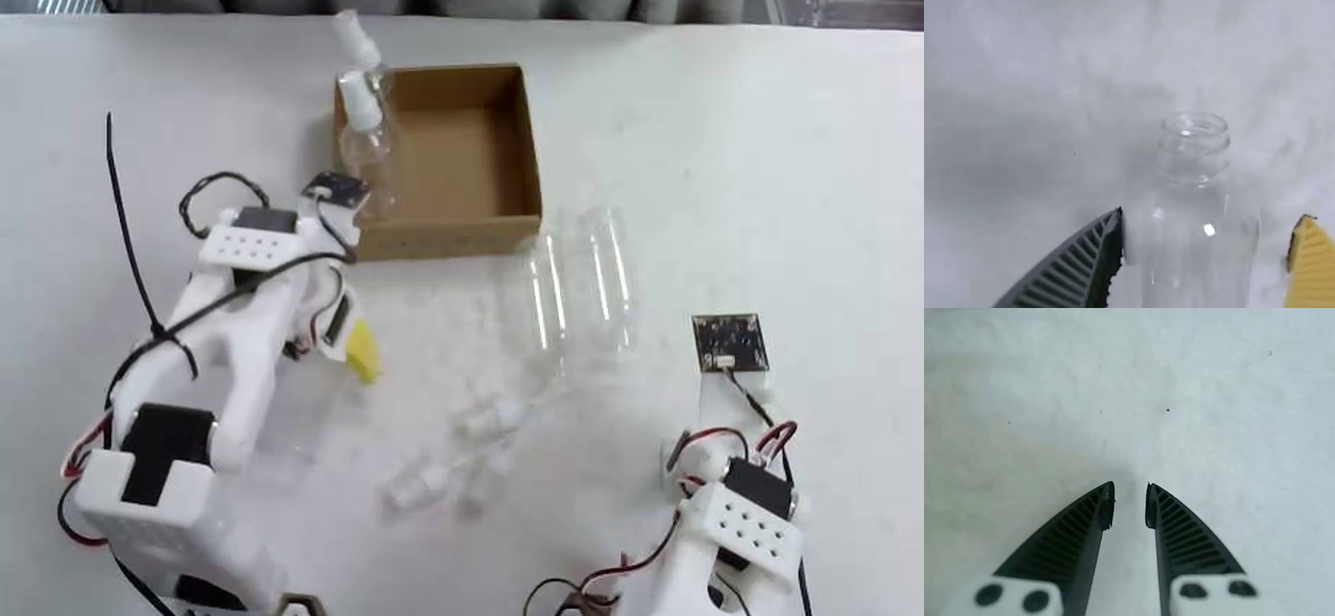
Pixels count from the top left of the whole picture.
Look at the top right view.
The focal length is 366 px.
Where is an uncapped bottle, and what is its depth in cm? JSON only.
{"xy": [1191, 173], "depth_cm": 12.7}
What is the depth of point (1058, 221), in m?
0.14
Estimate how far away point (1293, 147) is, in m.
0.13
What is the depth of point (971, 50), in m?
0.11
